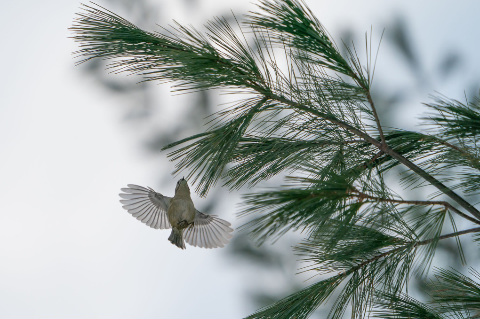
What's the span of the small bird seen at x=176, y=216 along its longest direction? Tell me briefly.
Around 15.5 cm long.
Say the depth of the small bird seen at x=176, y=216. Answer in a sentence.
It's roughly 86.4 cm from the lens.
